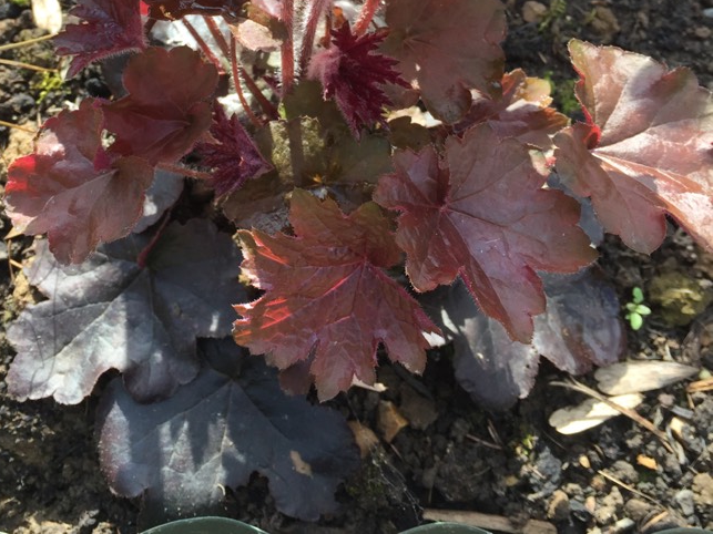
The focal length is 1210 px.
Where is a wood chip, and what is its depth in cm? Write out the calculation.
Pixel: (641, 376)
Edge pixels: (597, 380), (698, 370)
Apparent span = sqrt((698 - 597)^2 + (380 - 370)^2) = 101 px
Actual span ≈ 3.3 cm
Depth = focal length * actual span / apparent span = 1210 * 3.3 / 101 = 39.5 cm
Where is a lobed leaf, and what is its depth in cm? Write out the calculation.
Pixel: (224, 441)
Edge pixels: (100, 432), (355, 450)
Apparent span = sqrt((355 - 100)^2 + (450 - 432)^2) = 256 px
Actual span ≈ 7.7 cm
Depth = focal length * actual span / apparent span = 1210 * 7.7 / 256 = 36.4 cm
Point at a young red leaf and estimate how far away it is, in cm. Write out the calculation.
Pixel: (485, 224)
Edge pixels: (396, 153), (573, 270)
Apparent span = sqrt((573 - 396)^2 + (270 - 153)^2) = 212 px
Actual span ≈ 5.5 cm
Depth = focal length * actual span / apparent span = 1210 * 5.5 / 212 = 31.4 cm
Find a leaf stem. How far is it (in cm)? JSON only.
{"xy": [287, 21], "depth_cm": 32.1}
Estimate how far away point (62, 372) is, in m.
0.37
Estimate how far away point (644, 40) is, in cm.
44.4
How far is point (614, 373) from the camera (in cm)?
39.4
